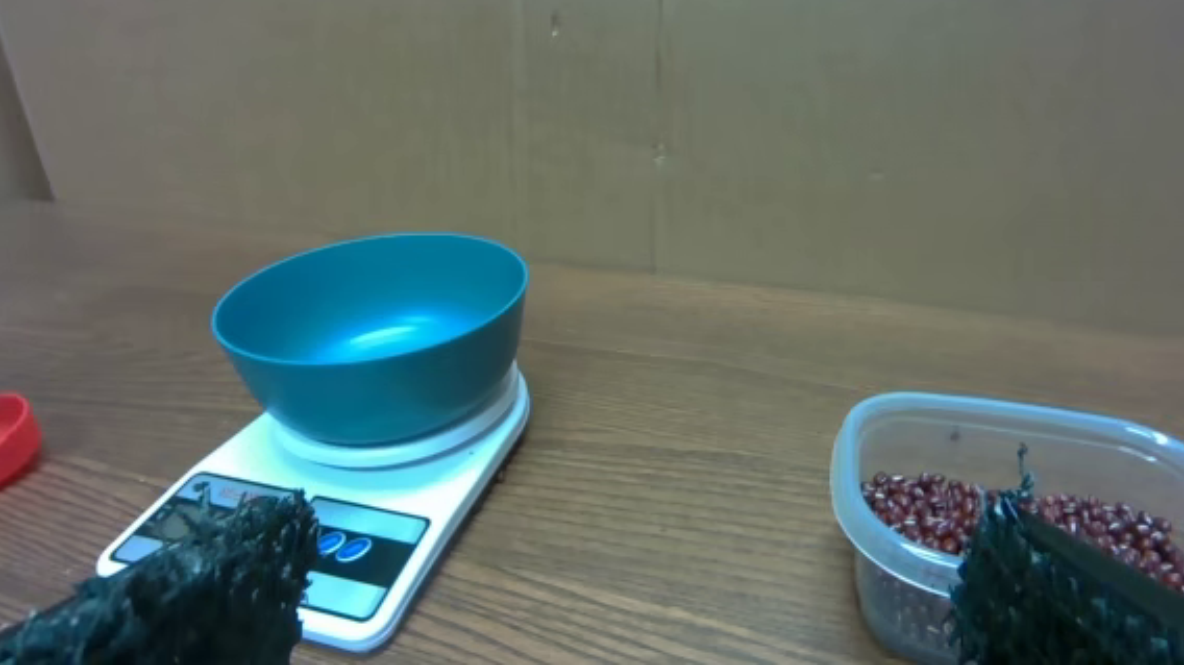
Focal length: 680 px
The light blue bowl has a width of 13.9 centimeters.
Depth comparison of the light blue bowl and the white scale: the farther is the light blue bowl.
